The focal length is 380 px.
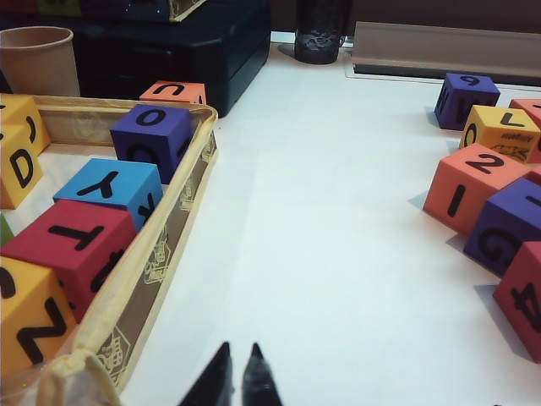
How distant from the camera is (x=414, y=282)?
0.884ft

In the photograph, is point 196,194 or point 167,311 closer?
point 167,311

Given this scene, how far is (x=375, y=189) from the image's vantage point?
35.5 cm

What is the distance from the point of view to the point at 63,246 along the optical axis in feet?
0.696

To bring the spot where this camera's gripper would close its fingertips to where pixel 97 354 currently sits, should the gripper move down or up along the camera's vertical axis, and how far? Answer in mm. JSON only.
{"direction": "down", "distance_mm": 31}

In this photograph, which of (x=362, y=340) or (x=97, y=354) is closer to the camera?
(x=97, y=354)

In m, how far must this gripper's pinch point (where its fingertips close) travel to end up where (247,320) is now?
0.149

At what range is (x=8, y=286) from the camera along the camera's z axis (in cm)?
19.1

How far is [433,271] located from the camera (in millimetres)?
277

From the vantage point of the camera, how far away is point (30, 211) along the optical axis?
1.029 ft

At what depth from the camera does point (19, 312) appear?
0.606 feet

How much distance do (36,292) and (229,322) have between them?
0.105m

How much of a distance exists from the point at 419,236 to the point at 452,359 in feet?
0.346

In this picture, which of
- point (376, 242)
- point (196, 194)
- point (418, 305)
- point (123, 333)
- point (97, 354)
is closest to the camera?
point (97, 354)

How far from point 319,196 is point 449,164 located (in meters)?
0.108

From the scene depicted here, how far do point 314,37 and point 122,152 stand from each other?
15.81 inches

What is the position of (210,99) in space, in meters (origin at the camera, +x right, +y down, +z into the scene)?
(-0.076, -0.119, 0.435)

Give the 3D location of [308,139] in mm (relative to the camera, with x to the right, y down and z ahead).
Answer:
(34, -71, 427)

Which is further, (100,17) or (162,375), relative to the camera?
(100,17)

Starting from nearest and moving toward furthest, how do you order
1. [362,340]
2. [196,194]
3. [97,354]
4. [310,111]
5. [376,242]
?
[97,354] < [362,340] < [376,242] < [196,194] < [310,111]

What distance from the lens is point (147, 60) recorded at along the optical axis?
40.7cm

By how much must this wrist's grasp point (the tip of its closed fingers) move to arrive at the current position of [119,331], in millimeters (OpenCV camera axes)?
(-72, 28, 104)

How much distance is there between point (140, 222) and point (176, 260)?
0.037 metres

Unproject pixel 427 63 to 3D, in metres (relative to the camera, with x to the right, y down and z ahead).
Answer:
(0.253, -0.239, 0.653)

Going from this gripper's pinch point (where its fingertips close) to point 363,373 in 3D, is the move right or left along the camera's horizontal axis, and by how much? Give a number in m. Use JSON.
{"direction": "right", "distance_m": 0.057}

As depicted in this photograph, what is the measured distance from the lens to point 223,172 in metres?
0.368

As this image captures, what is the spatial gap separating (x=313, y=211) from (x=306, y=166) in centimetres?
7.2
